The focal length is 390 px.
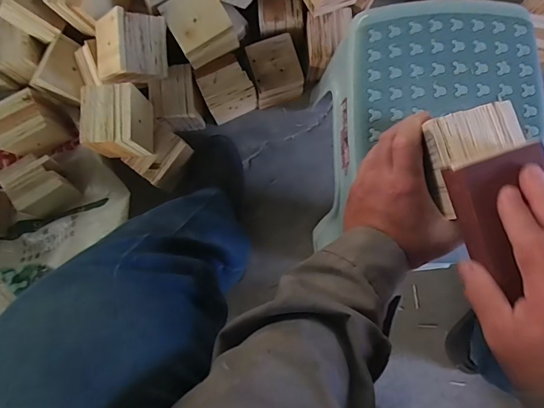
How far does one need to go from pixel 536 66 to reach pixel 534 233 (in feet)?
0.90

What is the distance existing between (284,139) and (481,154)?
458 mm

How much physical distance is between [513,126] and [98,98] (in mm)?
566

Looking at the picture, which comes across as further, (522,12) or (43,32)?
(43,32)

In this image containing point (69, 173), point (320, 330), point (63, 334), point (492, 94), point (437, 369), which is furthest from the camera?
point (69, 173)

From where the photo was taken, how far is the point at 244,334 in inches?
11.95

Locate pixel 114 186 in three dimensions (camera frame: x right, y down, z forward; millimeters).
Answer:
(-306, -35, 746)

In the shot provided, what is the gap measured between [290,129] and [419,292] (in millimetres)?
393

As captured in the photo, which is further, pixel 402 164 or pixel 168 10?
pixel 168 10

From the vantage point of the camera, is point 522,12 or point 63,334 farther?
point 522,12

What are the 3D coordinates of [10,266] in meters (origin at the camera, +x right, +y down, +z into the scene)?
(-0.551, 0.132, 0.806)

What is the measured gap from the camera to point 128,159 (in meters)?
0.69

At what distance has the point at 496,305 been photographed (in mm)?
293

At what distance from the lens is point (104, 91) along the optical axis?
60.8 cm

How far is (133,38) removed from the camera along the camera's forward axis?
1.993 ft

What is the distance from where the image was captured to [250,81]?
0.69 metres

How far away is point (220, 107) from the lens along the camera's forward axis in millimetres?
705

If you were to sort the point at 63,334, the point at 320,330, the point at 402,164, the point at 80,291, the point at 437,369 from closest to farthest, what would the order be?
the point at 63,334 → the point at 80,291 → the point at 320,330 → the point at 402,164 → the point at 437,369

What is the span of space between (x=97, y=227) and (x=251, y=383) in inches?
22.32

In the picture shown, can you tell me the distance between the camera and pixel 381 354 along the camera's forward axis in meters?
0.32

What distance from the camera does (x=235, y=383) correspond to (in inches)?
9.10

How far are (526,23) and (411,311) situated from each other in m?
0.49

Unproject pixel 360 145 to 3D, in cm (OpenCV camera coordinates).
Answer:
(10.2, -6.8, 44.8)
